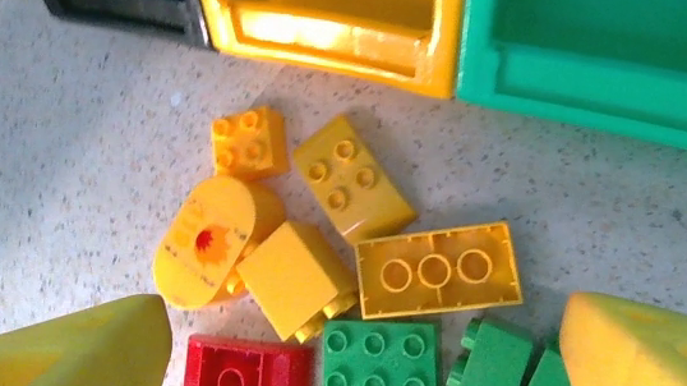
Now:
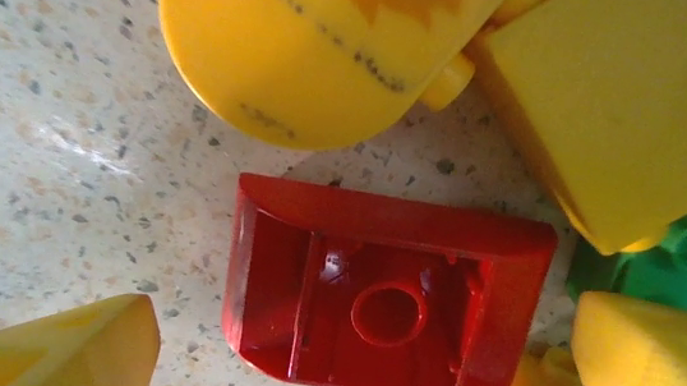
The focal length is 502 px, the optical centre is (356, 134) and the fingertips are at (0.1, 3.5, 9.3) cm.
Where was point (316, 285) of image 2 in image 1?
[202, 370]
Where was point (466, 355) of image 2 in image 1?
out of view
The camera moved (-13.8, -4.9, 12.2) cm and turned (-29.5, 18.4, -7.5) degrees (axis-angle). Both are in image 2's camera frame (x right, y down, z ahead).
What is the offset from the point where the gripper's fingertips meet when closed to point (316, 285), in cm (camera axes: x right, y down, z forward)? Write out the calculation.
Match in image 1: (202, 370)
Lens distortion: small
Without the rotation = (202, 370) rotated by (29.5, -18.4, 7.5) degrees = (6, 75)
Shift in x = 6 − 316 = -310 px
Pixels from centre = 6 − 356 = -350 px
Depth = (focal length × move right − pixels from centre × move ahead) / shift = (502 × (-13.8) − (-350) × 12.2) / (-310) = (-6927.6 − (-4270)) / (-310) = -2657.6 / (-310) = 8.6 cm
Right of the camera = (x − centre x) × depth / focal length = (316 − 356) × 8.6 / 502 = -0.7 cm
Down from the camera = (y − centre y) × depth / focal length = (285 − 134) × 8.6 / 502 = 2.6 cm
Offset = (right, down, depth) − fingertips = (-0.7, 2.6, 8.6) − (0.1, 3.5, 9.3) = (-0.8, -0.9, -0.7) cm
Is that point where the fingertips would close? maybe
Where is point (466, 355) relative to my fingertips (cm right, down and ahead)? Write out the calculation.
Match in image 1: out of view, so can't triangulate
Estimated depth ≈ 8.8 cm
Right of the camera = (x − centre x) × depth / focal length = (466 − 356) × 8.8 / 502 = 1.9 cm
Down from the camera = (y − centre y) × depth / focal length = (355 − 134) × 8.8 / 502 = 3.9 cm
Offset = (right, down, depth) − fingertips = (1.9, 3.9, 8.8) − (0.1, 3.5, 9.3) = (1.8, 0.4, -0.5) cm
Is that point where the fingertips would close? yes
